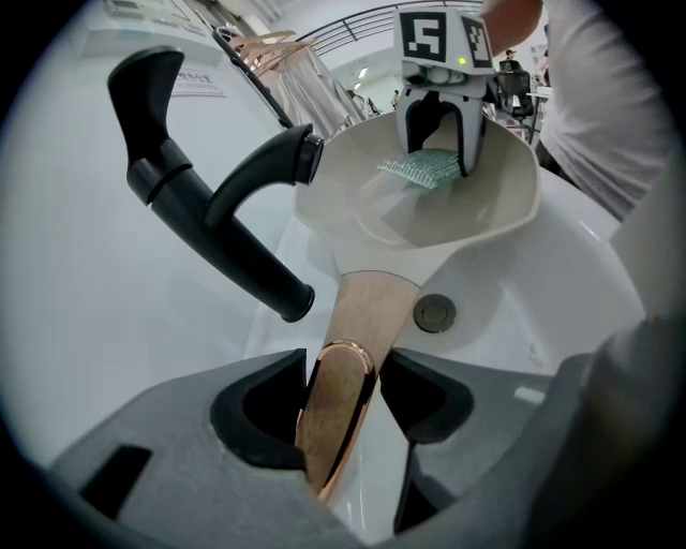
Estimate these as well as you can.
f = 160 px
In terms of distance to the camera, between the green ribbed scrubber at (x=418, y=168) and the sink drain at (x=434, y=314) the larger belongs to the sink drain.
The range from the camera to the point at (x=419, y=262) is 97 millimeters.
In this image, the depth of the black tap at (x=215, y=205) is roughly 76 millimeters.
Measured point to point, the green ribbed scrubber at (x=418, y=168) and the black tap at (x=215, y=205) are 191 millimeters apart.
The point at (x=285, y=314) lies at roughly 162 millimeters from the camera.
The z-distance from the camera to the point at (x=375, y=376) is 74 millimeters.
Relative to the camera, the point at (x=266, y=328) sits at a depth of 190 millimeters.
